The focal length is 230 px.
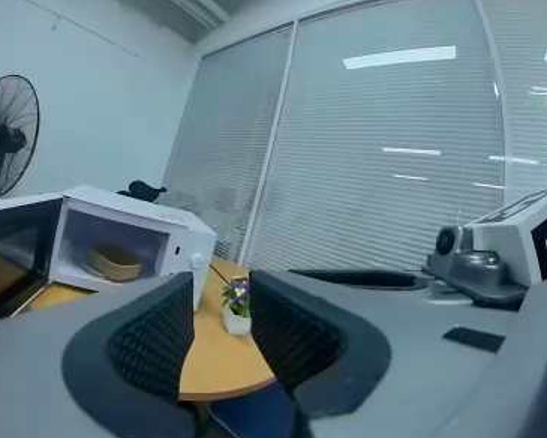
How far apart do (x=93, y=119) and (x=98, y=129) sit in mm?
97

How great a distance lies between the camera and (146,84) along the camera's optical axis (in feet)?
5.22

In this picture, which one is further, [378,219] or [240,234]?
[240,234]

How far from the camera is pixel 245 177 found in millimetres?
1345

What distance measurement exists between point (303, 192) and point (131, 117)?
1614mm

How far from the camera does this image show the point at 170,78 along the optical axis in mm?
1759

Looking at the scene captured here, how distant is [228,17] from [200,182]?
164.4cm

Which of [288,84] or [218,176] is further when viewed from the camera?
[218,176]

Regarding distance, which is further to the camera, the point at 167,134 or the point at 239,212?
the point at 167,134

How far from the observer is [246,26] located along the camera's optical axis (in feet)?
4.83

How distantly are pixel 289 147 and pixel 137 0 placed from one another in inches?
83.10

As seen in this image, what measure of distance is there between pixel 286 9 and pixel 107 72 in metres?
1.60

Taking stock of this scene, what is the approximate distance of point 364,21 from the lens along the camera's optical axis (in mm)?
973

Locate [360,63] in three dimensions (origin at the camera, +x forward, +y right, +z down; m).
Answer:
(1.003, 0.495, -0.769)

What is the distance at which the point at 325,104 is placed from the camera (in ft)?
3.62

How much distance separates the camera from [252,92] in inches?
54.25

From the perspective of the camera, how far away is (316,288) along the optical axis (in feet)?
0.28

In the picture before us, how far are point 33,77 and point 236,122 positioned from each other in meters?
1.64

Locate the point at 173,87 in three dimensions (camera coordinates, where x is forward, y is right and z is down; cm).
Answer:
(180.8, -95.8, -127.2)

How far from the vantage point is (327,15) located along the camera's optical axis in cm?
109.2

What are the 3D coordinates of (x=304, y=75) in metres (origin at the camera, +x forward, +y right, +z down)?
(1.170, 0.219, -0.819)
